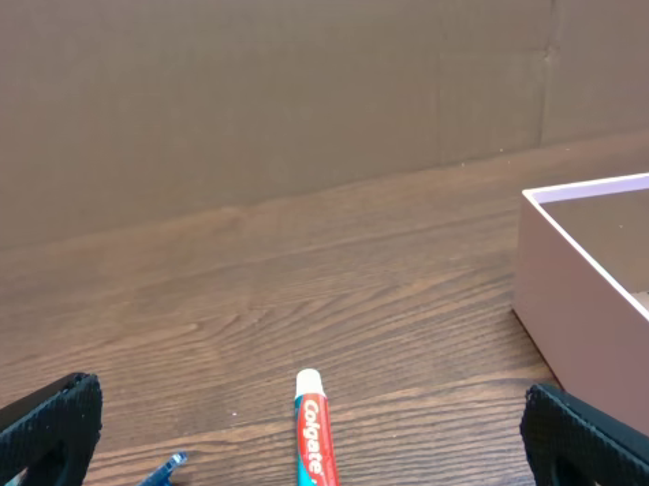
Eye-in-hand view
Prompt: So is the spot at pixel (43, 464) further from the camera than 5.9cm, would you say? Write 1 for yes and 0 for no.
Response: 1

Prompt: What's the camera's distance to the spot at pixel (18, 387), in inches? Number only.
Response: 14.1

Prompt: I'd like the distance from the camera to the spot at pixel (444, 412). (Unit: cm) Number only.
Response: 28.2

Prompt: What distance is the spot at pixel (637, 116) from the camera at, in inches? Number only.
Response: 24.8

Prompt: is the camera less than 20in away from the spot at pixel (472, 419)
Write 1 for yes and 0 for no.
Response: 1

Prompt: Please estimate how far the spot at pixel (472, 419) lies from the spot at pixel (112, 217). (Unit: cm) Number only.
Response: 51.0

